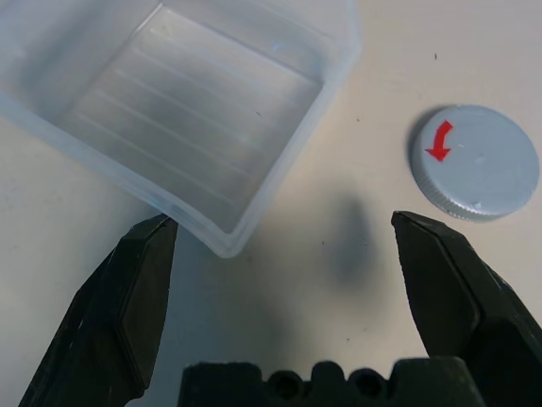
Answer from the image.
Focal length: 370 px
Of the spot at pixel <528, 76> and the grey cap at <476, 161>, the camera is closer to the grey cap at <476, 161>.
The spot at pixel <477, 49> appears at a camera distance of 5.8 in.
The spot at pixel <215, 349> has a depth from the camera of 4.1 in.
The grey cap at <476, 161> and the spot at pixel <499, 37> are 2.5 in apart.
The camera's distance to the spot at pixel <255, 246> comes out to 4.5 in.
